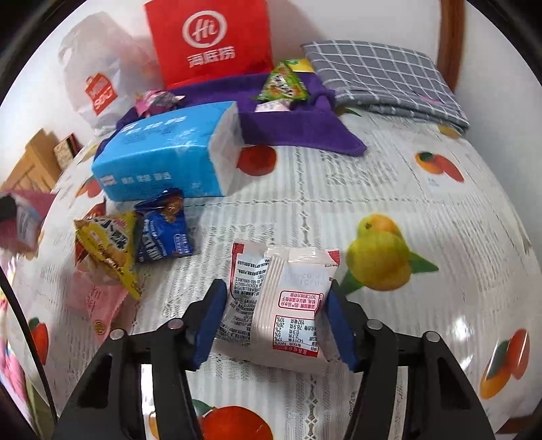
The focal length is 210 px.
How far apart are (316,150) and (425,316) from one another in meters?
0.186

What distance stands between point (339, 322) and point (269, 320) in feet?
0.115

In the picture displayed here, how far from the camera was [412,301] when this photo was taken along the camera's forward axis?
0.113m

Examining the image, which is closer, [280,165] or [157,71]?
[280,165]

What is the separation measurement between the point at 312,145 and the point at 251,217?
0.362ft

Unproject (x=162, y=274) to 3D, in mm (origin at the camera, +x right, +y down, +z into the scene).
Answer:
(-84, 33, 138)

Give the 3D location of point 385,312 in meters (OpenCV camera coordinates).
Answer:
(0.070, 0.052, 0.112)

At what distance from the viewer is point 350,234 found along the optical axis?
14.8 cm

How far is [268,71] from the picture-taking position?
319 mm

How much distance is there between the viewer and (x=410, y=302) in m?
0.113

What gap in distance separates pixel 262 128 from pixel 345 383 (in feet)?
0.772

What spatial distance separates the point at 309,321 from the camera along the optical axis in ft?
0.311

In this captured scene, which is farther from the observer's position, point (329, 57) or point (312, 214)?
point (329, 57)

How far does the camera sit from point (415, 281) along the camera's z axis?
4.77 inches

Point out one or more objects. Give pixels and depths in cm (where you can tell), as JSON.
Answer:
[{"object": "white snack packet", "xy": [288, 304], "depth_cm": 10.1}, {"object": "yellow packet", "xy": [104, 246], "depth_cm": 10.8}, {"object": "blue packet", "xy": [162, 233], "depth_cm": 13.8}, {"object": "pale pink packet", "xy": [98, 298]}]

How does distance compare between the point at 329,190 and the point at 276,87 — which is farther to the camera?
the point at 276,87

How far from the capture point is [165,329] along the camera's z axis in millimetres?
68

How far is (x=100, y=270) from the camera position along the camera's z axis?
0.117m
